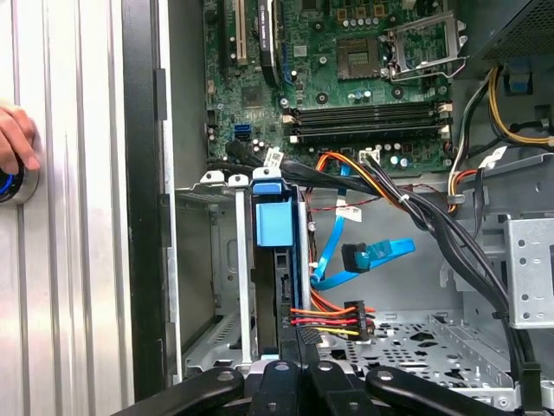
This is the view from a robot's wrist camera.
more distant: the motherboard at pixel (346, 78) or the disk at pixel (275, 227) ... the motherboard
